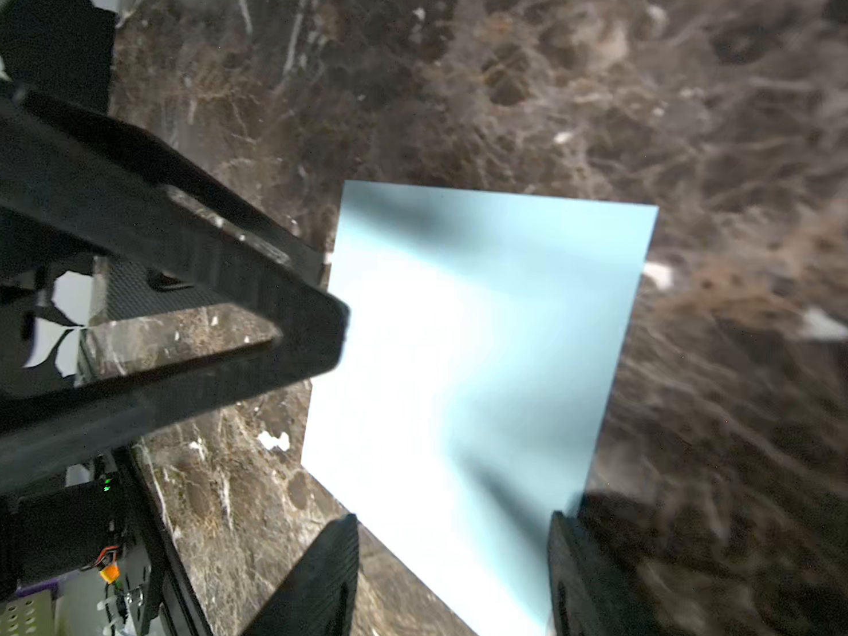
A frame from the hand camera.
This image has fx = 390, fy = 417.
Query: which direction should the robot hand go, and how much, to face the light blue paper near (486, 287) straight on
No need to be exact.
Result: 1cm right / 4cm up
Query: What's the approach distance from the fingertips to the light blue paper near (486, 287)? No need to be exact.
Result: 4cm
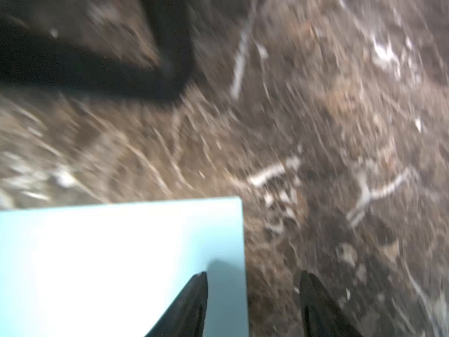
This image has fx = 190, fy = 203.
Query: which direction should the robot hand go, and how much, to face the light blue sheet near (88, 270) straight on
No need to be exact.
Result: 8cm left / 1cm up
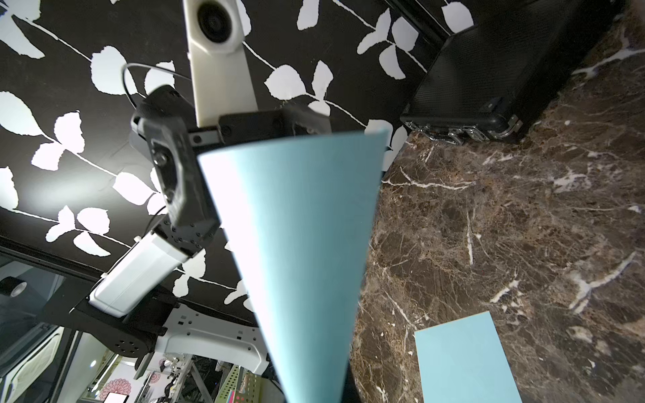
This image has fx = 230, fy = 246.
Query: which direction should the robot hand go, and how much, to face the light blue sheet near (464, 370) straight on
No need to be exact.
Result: 18cm right / 20cm down
